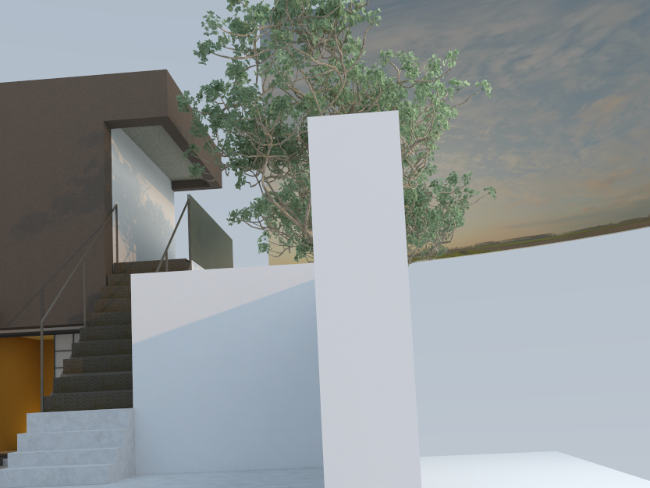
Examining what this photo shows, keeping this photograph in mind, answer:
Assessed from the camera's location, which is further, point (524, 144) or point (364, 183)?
point (524, 144)

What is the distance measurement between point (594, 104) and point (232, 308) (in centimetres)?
1531

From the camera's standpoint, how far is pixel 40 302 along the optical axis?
33.1ft

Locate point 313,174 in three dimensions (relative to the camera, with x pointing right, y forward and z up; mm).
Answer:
(-62, 3711, 363)

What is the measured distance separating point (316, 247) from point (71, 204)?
304 inches

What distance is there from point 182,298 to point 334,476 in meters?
4.72

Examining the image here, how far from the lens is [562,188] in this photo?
19.7m

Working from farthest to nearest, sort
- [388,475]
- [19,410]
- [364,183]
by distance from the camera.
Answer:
[19,410]
[364,183]
[388,475]

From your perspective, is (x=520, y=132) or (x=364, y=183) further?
(x=520, y=132)

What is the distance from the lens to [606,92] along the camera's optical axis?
63.7 ft

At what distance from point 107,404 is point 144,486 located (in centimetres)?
176

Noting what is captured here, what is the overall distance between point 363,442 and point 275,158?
6.83 meters

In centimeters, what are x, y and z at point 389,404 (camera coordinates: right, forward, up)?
(33, 342, -81)

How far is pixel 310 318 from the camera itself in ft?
24.9

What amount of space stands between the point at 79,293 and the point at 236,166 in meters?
2.95

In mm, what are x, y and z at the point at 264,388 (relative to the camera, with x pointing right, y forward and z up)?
(-662, 7461, -1585)

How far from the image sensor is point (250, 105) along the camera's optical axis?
9079 millimetres

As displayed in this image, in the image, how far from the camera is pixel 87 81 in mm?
10757

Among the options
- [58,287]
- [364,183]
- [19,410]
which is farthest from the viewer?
[19,410]

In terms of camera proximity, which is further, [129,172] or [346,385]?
[129,172]

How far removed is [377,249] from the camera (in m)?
3.60

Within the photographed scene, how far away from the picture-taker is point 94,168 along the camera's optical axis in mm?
10456

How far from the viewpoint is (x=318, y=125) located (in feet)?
12.3
